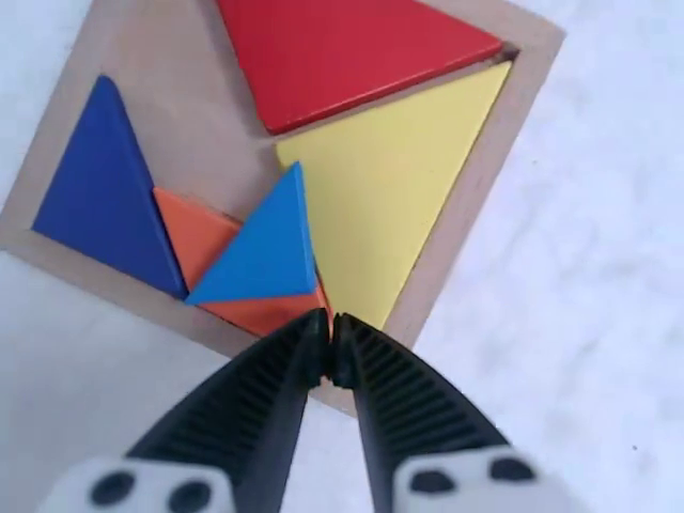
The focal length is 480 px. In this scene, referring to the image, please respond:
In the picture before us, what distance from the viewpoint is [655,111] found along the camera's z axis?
0.141m

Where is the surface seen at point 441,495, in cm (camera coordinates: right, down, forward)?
(1.3, 3.6, 7.2)

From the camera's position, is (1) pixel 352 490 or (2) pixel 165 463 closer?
(2) pixel 165 463

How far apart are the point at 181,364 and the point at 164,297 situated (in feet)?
0.069

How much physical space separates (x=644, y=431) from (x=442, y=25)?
131 millimetres

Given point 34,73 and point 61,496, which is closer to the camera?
point 61,496

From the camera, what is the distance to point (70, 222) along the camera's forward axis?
135 mm

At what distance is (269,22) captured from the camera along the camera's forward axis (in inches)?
5.24

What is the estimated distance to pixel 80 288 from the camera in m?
0.139

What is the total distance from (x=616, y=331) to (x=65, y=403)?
0.163 meters

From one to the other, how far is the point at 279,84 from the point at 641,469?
0.154 metres

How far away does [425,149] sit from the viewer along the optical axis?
0.134 m

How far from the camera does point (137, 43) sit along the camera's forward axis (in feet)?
0.452

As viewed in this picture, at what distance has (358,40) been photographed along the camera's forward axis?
0.435ft

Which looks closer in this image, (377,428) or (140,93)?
(377,428)

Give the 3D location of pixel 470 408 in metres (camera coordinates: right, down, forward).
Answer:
(0.023, 0.029, 0.092)

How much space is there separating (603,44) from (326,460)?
146mm

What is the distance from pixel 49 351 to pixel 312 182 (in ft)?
0.302

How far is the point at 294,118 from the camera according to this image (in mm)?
133

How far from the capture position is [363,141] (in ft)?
0.438

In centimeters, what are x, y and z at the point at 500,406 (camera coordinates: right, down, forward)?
(4.4, 4.4, 14.3)
